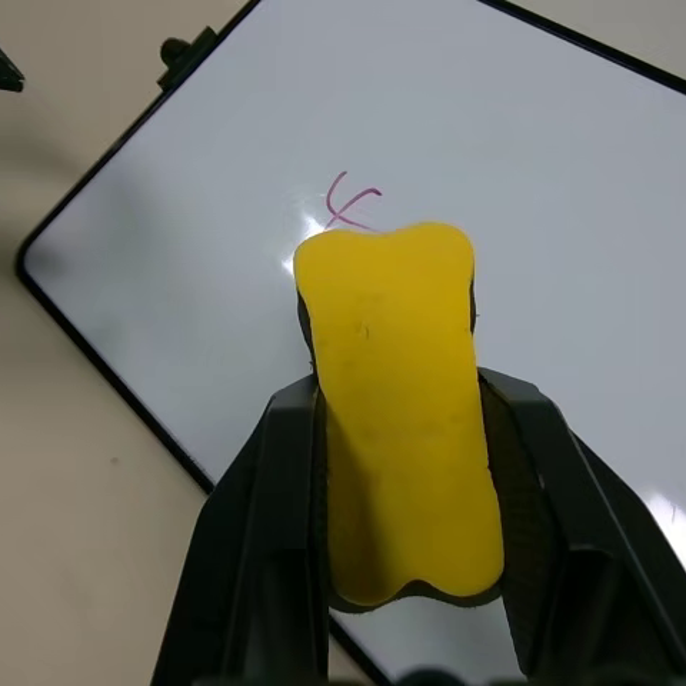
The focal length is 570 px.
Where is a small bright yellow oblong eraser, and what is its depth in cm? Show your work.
Pixel: (386, 296)
Endpoints: (381, 234), (416, 579)
Size in the image = sqrt((416 - 381)**2 + (579 - 234)**2) = 347 px
True size ~ 5.9 cm
Depth = focal length * true size / size in the image = 570 * 5.9 / 347 = 9.7 cm
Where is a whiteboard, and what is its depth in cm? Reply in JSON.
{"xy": [519, 150], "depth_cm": 18.8}
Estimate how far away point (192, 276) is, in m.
0.202
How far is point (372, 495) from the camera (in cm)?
8.4
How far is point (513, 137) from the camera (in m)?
0.190
